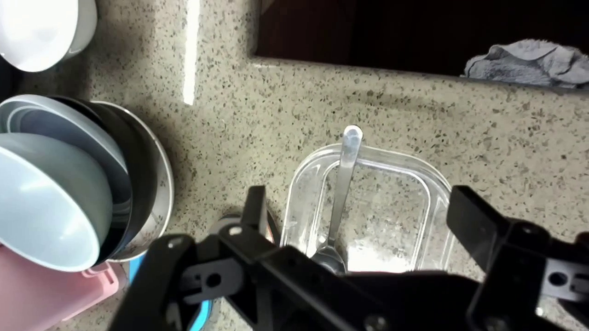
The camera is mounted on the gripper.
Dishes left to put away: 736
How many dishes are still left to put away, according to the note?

There are 736 dishes left to put away.

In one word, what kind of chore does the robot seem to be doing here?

Tidying

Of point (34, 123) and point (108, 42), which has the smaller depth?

Point (34, 123) is nearer the lens.

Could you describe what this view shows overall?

A speckled stone countertop is seen from above, with dark gripper parts at the bottom edge and a clear plastic container holding a metal spoon. Nested bowls and a pink plastic item sit on the left, along with a white dish in the corner. A grey cloth rests near a dark area at the top right.

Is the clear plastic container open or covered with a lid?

Open, with no lid

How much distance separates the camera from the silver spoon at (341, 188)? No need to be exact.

It's about 27 cm away.

